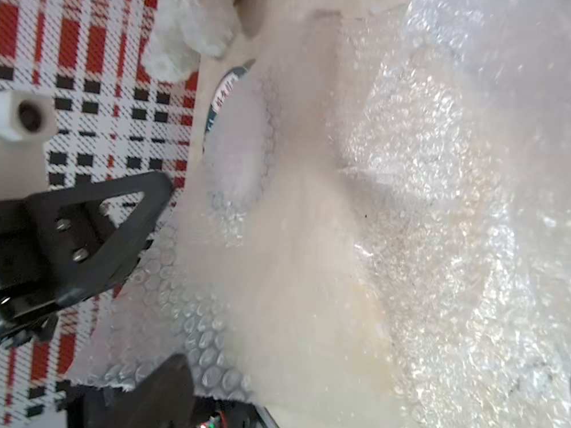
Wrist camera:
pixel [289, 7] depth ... 417 millimetres
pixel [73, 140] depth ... 702 millimetres
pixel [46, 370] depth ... 792 millimetres
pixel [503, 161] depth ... 200 millimetres
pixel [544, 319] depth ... 186 millimetres
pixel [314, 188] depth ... 366 millimetres
